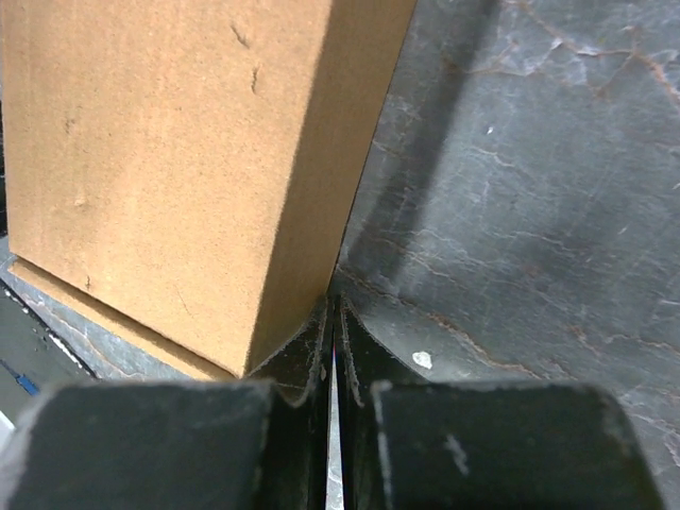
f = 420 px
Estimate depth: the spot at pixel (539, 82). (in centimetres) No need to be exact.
11 cm

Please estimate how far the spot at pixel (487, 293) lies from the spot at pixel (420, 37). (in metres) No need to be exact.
0.08 m

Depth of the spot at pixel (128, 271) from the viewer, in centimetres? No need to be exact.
11 cm

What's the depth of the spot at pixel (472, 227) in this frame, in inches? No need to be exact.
5 in

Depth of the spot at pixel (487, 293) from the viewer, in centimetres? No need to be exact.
13 cm

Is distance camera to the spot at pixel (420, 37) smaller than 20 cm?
yep

